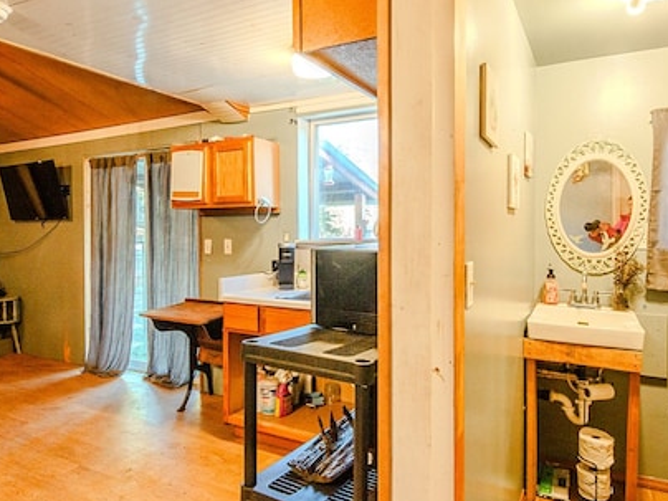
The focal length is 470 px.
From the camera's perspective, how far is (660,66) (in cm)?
240

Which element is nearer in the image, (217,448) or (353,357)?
(353,357)

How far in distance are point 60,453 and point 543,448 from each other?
110 inches

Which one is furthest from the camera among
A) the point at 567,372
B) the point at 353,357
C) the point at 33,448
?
the point at 33,448

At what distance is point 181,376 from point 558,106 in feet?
11.2

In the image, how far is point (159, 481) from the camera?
2.50 metres

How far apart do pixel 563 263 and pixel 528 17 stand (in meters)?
1.34

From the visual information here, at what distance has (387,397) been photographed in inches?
42.1

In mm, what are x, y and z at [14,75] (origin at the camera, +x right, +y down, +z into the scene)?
(-2538, -1392, 3722)

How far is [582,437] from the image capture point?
231 cm

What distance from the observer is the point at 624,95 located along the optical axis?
249cm

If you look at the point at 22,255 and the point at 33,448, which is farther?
the point at 22,255

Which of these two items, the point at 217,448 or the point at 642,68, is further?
the point at 217,448

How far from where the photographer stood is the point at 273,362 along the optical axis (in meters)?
1.30

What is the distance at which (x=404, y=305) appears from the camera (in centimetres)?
106

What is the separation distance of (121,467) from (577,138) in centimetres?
312

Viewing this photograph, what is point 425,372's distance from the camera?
3.41ft

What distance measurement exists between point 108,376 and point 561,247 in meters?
3.87

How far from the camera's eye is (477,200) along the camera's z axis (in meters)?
1.30

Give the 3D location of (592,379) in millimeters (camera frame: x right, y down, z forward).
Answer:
(1285, 639, 2368)

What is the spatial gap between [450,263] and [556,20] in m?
1.63

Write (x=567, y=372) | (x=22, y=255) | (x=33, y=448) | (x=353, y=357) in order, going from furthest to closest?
(x=22, y=255), (x=33, y=448), (x=567, y=372), (x=353, y=357)

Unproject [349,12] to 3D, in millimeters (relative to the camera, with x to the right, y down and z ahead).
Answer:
(40, -613, 1208)
